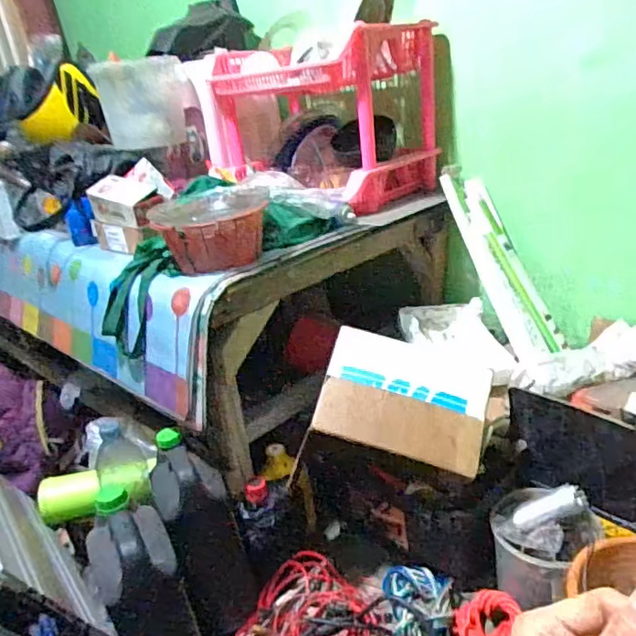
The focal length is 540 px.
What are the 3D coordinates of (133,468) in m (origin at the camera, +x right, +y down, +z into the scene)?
(-0.318, 0.260, 0.935)

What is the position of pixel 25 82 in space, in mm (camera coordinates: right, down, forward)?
(-728, -585, 1345)

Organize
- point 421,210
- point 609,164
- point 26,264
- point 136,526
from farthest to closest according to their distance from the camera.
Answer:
point 26,264 → point 421,210 → point 609,164 → point 136,526

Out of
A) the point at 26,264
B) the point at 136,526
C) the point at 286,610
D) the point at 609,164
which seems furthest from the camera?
the point at 26,264

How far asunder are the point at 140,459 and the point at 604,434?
78.5cm

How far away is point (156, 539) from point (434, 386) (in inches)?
19.29

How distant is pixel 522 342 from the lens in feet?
3.704

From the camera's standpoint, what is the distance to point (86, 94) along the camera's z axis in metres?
1.357

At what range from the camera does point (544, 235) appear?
1.186m

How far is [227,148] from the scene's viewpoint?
1329 mm

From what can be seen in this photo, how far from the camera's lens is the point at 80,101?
1.338m

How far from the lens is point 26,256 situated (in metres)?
1.311

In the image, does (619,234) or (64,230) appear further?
(64,230)

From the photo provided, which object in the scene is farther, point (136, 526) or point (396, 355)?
point (396, 355)

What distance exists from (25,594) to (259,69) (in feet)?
3.501

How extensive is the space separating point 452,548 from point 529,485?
6.94 inches

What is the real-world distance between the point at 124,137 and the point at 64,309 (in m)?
0.431

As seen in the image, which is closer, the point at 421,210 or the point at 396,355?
the point at 396,355

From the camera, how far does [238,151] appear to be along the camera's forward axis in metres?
1.346

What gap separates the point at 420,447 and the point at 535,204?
2.114 ft

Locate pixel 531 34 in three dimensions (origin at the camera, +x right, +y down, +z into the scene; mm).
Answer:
(412, -548, 1044)

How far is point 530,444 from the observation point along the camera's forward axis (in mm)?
944

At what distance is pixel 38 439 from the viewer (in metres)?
1.152
